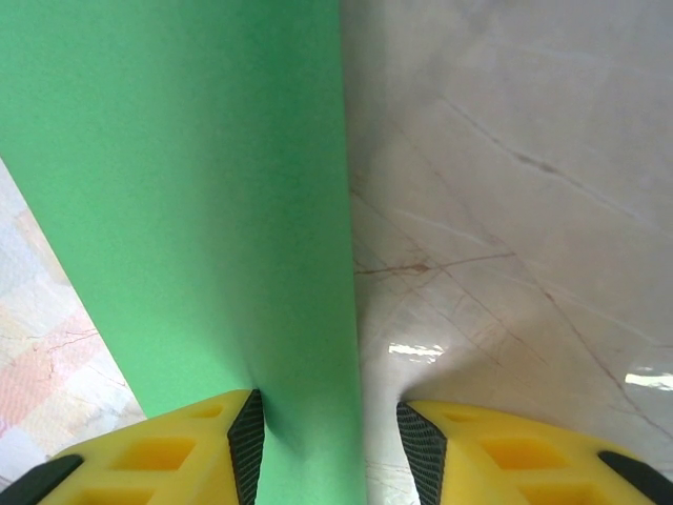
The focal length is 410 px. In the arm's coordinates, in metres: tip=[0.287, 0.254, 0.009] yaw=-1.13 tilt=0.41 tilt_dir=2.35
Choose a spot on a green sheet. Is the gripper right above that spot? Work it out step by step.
Green sheet: pixel (171, 128)
Where the gripper would land: (338, 409)
Gap right in the picture: about -0.029 m
Gap up in the picture: about 0.061 m
Picture right, in the arm's axes = (cos(yaw), sin(yaw)) = (cos(-1.13), sin(-1.13)) = (0.427, -0.904)
Picture up, in the arm's axes = (-sin(yaw), cos(yaw)) = (0.904, 0.427)
Move = gap right * picture right + gap up * picture up = -0.029 * (0.427, -0.904) + 0.061 * (0.904, 0.427) = (0.043, 0.052) m
Target = tip + move = (0.287, 0.254) + (0.043, 0.052) = (0.330, 0.306) m
Distance to move = sqrt(0.043^2 + 0.052^2) = 0.067 m
Lined up (within 0.02 m)? 0.067 >= 0.02, so no
